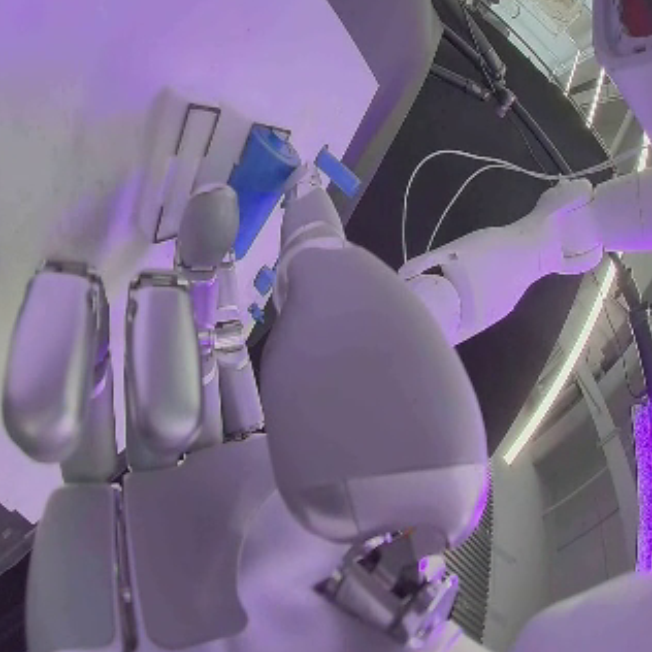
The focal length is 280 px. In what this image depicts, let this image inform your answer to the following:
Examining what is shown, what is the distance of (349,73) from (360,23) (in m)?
0.038

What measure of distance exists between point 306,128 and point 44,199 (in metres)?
0.181

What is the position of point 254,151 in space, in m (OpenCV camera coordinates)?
(-0.032, -0.065, 0.116)

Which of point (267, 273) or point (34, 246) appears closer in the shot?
point (34, 246)

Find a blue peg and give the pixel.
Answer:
(265, 174)

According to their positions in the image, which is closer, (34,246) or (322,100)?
(34,246)

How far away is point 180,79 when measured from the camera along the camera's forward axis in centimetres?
7.8

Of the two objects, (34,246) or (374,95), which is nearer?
(34,246)

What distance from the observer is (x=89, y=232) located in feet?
0.266

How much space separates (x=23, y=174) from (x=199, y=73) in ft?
0.241

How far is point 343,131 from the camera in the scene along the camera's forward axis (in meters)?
0.266

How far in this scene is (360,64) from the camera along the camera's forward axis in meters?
0.212

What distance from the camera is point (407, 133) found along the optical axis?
62.0 centimetres

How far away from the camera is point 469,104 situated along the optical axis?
56.3 cm

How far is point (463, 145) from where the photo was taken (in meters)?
0.599

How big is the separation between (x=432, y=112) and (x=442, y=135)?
0.051 meters

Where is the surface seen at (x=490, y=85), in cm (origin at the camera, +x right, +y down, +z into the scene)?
(42.2, -43.1, 51.9)

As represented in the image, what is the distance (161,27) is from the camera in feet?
0.191
